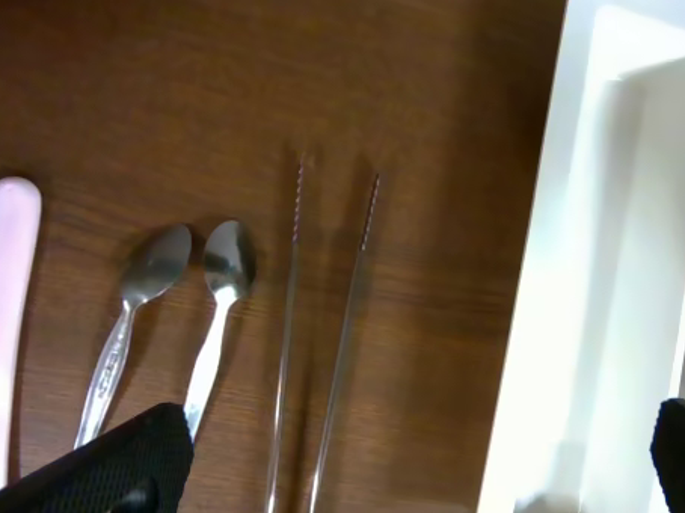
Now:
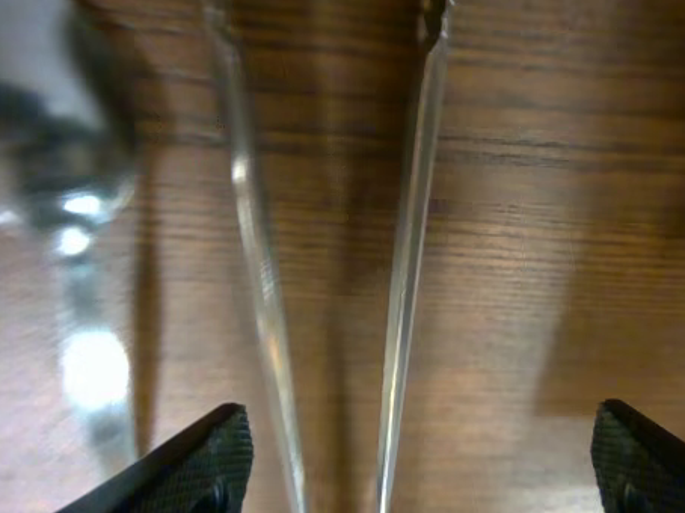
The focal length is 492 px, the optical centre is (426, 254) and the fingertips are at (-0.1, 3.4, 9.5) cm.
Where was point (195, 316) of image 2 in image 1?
[247, 355]
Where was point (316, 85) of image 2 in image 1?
[318, 263]
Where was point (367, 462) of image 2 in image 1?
[311, 460]
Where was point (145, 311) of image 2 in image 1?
[229, 349]
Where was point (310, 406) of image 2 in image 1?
[289, 415]
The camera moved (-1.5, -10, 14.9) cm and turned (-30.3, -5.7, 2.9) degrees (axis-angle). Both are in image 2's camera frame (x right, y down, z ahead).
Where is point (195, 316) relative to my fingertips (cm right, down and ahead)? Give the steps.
Same point in image 1: (247, 355)
Lens distortion: small
Corrected for the turn = (247, 355) rotated by (30.3, 5.7, -2.9) degrees = (296, 96)
Disparity in y = 96 - 316 = -220 px
Pixels from centre = 96 - 254 = -158 px
Depth = (focal length * move down - pixels from centre * move ahead) / disparity = (492 * (-10) - (-158) * 14.9) / (-220) = (-4920 - (-2354.2)) / (-220) = -2565.8 / (-220) = 11.7 cm
Right of the camera = (x - centre x) * depth / focal length = (195 - 426) * 11.7 / 492 = -5.5 cm
Down from the camera = (y - centre y) * depth / focal length = (316 - 254) * 11.7 / 492 = 1.5 cm
From the fingertips = (right, down, depth) - fingertips = (-5.5, 1.5, 11.7) - (-0.1, 3.4, 9.5) = (-5.4, -1.9, 2.2) cm
Is that point where the fingertips would close? no
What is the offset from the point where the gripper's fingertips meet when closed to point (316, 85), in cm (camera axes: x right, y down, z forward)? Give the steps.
Same point in image 1: (318, 263)
Lens distortion: small
Corrected for the turn = (318, 263) rotated by (30.3, 5.7, -2.9) degrees = (351, -14)
Disparity in y = -14 - 85 = -99 px
Pixels from centre = -14 - 254 = -268 px
Depth = (focal length * move down - pixels from centre * move ahead) / disparity = (492 * (-10) - (-268) * 14.9) / (-99) = (-4920 - (-3993.2)) / (-99) = -926.8 / (-99) = 9.4 cm
Right of the camera = (x - centre x) * depth / focal length = (316 - 426) * 9.4 / 492 = -2.1 cm
Down from the camera = (y - centre y) * depth / focal length = (85 - 254) * 9.4 / 492 = -3.2 cm
From the fingertips = (right, down, depth) - fingertips = (-2.1, -3.2, 9.4) - (-0.1, 3.4, 9.5) = (-2.0, -6.6, -0.1) cm
Is that point where the fingertips would close? no
